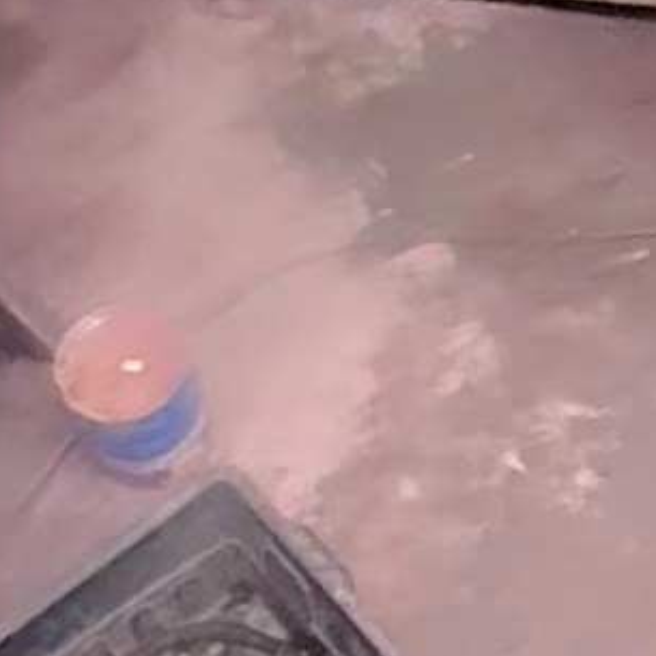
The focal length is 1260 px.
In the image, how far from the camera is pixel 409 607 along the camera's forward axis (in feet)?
5.136

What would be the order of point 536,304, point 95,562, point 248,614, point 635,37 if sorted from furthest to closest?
point 635,37
point 536,304
point 248,614
point 95,562

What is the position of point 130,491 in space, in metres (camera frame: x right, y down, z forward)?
(-0.258, 0.213, 1.635)

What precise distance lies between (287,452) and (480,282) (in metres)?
0.413

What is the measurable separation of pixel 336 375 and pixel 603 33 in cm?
82.2

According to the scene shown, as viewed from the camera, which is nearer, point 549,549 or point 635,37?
point 549,549

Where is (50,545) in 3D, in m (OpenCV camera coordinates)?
(-0.362, 0.283, 1.633)

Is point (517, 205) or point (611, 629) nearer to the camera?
point (611, 629)

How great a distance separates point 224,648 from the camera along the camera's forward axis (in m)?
1.495

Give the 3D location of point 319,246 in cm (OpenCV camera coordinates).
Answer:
(-1.3, -12.5, 192.5)

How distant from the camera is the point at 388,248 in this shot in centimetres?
192.4

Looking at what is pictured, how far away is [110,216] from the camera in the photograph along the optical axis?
194.8 centimetres

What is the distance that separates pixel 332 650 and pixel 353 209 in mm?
792

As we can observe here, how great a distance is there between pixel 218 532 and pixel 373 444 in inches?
12.65

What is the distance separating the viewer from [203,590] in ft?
4.836

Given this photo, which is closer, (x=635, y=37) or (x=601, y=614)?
(x=601, y=614)

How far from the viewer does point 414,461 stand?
1.675 m

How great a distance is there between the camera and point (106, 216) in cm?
195.4

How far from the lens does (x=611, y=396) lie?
1727 millimetres

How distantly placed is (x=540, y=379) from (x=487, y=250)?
0.791 ft

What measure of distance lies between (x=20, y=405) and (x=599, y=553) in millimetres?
787

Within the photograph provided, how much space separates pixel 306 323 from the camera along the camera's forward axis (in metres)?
1.834

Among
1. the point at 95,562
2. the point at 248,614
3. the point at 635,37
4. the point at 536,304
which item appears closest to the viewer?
the point at 95,562
